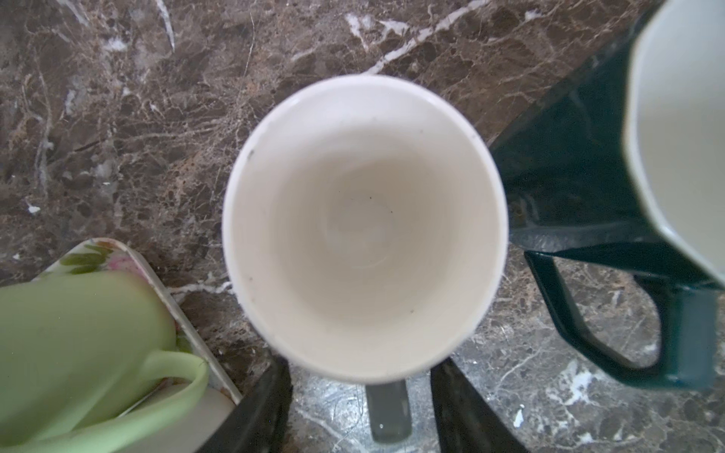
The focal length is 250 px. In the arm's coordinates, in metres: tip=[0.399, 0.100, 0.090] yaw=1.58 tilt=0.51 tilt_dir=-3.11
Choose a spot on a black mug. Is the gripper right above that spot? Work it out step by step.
Black mug: at (610, 159)
Going straight down, the gripper lands at: (361, 309)
Offset right in the image ≈ 0.069 m
Offset up in the image ≈ 0.064 m
Image right, in the arm's axes = (cos(yaw), sin(yaw)) = (cos(1.58), sin(1.58)) = (-0.009, 1.000)
Image up, in the arm's axes = (-sin(yaw), cos(yaw)) = (-1.000, -0.009)
Move = offset right × image right + offset up × image up = 0.069 × (-0.009, 1.000) + 0.064 × (-1.000, -0.009) = (-0.065, 0.068) m
Goal = tip + move = (0.399, 0.100) + (-0.065, 0.068) = (0.334, 0.168) m
Distance to move = √((-0.065)² + 0.068²) = 0.094 m
Lined up (within 0.02 m)? 0.094 ≥ 0.02, so no
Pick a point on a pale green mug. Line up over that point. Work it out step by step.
Pale green mug: at (89, 332)
Going straight down, the gripper lands at: (361, 309)
Offset right in the image ≈ -0.128 m
Offset up in the image ≈ 0.004 m
Image right, in the arm's axes = (cos(yaw), sin(yaw)) = (cos(1.58), sin(1.58)) = (-0.009, 1.000)
Image up, in the arm's axes = (-sin(yaw), cos(yaw)) = (-1.000, -0.009)
Move = offset right × image right + offset up × image up = -0.128 × (-0.009, 1.000) + 0.004 × (-1.000, -0.009) = (-0.003, -0.128) m
Goal = tip + move = (0.399, 0.100) + (-0.003, -0.128) = (0.396, -0.028) m
Distance to move = √((-0.003)² + (-0.128)²) = 0.128 m
Already lined up (within 0.02 m)? 0.128 ≥ 0.02, so no
